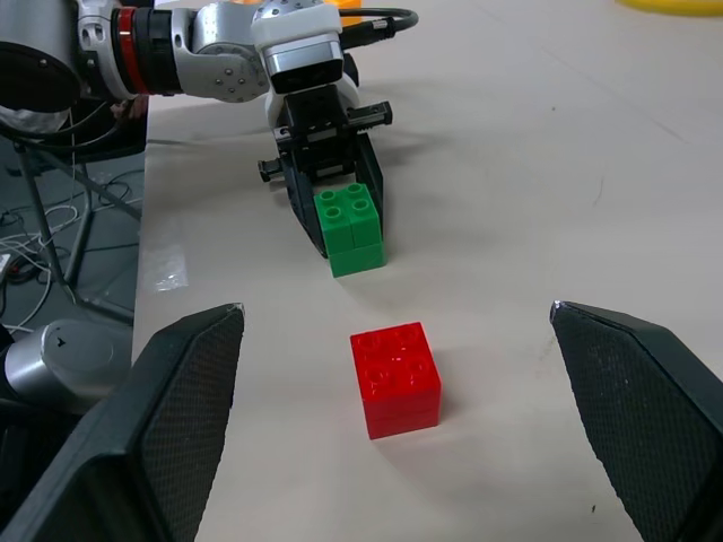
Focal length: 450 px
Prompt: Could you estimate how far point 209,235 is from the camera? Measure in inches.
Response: About 11.4 inches.

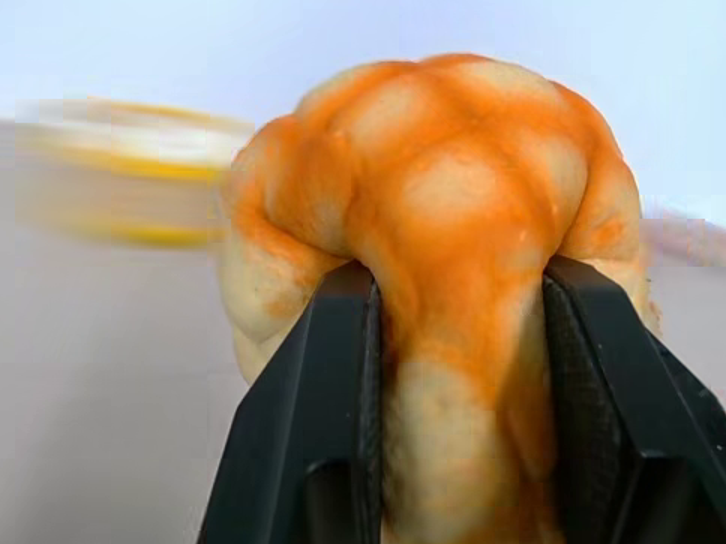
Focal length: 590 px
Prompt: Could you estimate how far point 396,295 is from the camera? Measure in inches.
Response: About 3.1 inches.

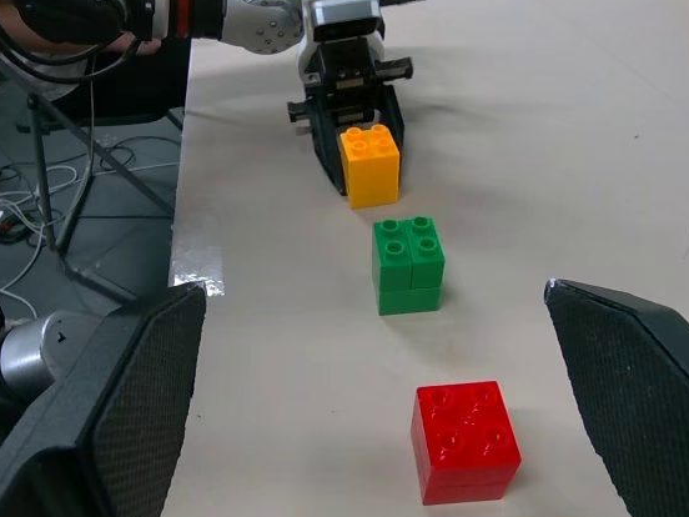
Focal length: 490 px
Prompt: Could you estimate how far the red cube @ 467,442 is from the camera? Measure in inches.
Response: About 6.4 inches.

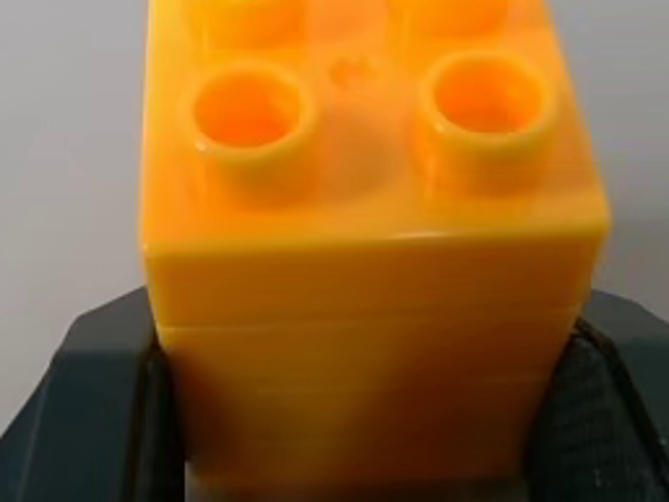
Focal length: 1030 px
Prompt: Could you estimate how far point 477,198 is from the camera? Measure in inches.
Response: About 2.8 inches.

